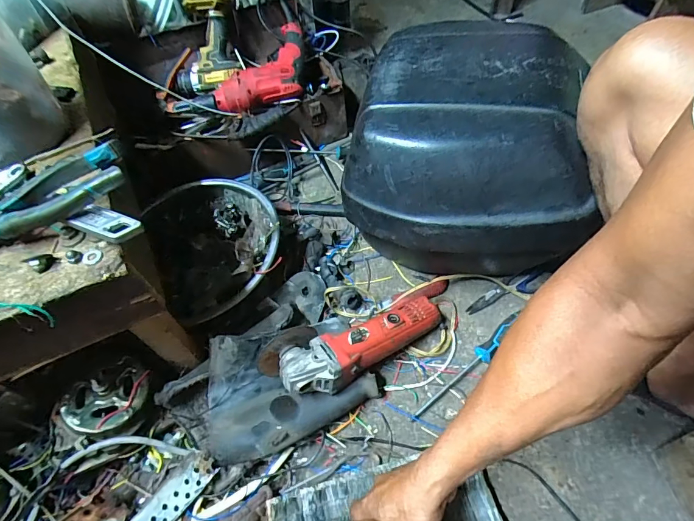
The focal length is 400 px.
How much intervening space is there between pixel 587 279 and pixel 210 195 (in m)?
0.652

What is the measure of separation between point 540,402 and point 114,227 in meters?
0.402

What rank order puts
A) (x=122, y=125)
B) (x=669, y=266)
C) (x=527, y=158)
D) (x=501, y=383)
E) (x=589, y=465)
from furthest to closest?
(x=122, y=125) → (x=589, y=465) → (x=527, y=158) → (x=501, y=383) → (x=669, y=266)

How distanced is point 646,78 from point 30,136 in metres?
0.644

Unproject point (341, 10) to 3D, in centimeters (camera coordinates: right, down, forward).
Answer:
(-1.6, -67.8, 109.6)

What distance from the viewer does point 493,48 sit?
567 millimetres

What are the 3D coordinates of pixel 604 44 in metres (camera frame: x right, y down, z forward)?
(0.765, -0.641, 1.201)

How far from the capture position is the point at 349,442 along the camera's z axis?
579mm

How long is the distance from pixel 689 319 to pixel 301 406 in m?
0.445

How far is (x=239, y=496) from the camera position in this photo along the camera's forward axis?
0.528 metres

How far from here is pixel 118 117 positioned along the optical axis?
2.623 ft

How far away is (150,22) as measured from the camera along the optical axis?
2.878ft

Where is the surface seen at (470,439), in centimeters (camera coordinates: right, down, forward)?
(11.4, 16.5, 37.2)

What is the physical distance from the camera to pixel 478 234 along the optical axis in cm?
55.3

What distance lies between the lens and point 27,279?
0.375 metres

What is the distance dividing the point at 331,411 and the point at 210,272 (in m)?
0.295

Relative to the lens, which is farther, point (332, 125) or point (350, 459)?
point (332, 125)

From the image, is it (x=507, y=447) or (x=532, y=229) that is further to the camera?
(x=532, y=229)

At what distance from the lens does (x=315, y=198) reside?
85.8 centimetres

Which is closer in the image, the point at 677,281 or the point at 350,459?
the point at 677,281

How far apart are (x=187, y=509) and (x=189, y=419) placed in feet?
0.371

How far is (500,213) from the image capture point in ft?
1.749

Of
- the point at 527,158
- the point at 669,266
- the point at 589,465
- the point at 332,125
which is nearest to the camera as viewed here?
the point at 669,266
